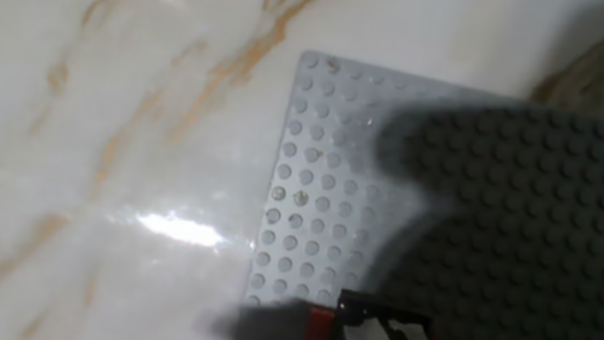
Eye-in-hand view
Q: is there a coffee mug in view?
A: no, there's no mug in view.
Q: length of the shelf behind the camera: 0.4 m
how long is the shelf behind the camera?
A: 0.4 m
Q: Any idea how far the point at (476, 281) is from the marble table at (24, 151), in cm? Digits only.
A: 16.7
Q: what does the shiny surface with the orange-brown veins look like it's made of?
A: it looks like polished marble, or something made to look like it.
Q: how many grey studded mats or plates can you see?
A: there's just one.
